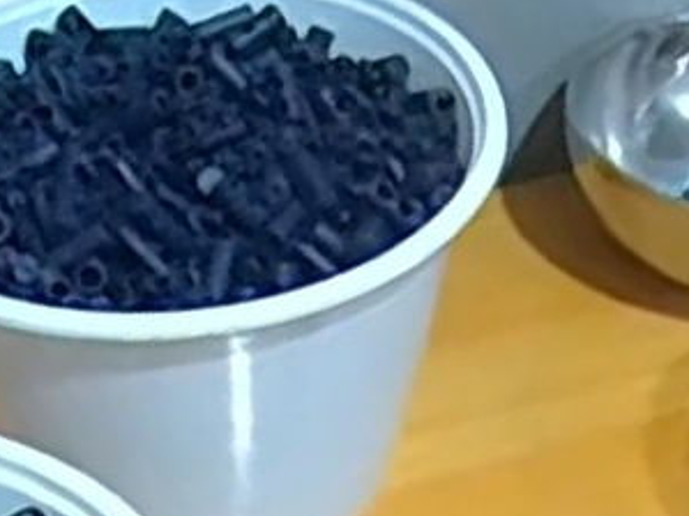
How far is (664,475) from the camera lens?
1.549 feet

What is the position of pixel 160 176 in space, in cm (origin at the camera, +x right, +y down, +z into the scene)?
(-4.7, -2.1, 41.3)

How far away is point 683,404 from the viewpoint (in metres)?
0.493

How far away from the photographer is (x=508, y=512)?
463 mm

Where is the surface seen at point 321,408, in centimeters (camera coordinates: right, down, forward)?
(-0.6, 4.1, 43.9)

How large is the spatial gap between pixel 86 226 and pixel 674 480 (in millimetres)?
192

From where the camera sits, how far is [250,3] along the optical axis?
475 mm

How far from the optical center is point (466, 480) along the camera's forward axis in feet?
1.549

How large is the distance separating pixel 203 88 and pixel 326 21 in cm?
4.8

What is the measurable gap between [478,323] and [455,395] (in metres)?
0.033

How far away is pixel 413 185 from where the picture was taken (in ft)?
1.344

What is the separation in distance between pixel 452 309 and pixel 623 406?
0.069m

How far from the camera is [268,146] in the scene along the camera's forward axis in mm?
424

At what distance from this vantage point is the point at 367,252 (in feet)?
1.294

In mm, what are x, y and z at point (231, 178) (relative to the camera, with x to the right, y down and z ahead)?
(-29, -20, 414)

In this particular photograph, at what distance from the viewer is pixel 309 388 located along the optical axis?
1.428ft
